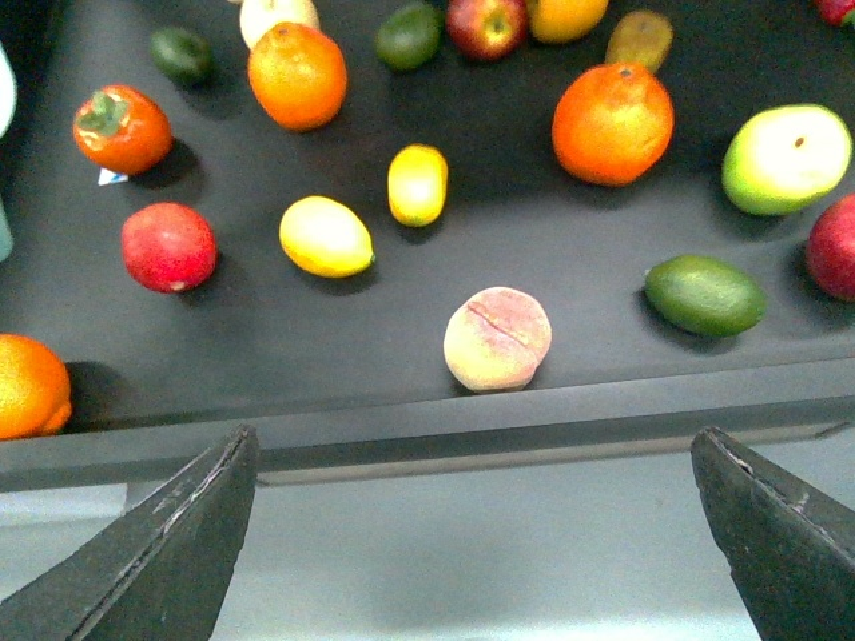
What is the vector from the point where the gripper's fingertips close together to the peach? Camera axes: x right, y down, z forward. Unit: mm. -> (43, -12, 289)
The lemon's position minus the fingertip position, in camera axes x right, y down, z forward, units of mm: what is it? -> (-93, -99, 354)
